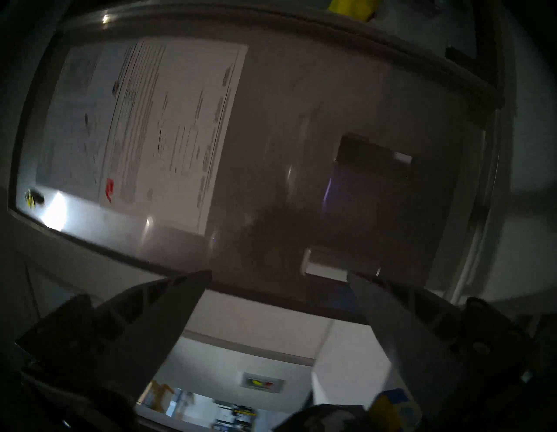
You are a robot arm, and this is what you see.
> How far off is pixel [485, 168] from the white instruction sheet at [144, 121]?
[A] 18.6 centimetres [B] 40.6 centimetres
B
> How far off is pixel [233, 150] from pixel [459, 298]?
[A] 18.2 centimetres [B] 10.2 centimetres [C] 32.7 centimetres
C
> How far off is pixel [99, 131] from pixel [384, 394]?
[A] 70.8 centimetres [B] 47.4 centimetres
B
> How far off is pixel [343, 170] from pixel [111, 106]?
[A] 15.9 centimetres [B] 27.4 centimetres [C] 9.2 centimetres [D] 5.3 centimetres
B
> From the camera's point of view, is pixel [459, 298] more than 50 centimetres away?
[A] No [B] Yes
A
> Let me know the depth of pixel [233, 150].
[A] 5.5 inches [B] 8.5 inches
B
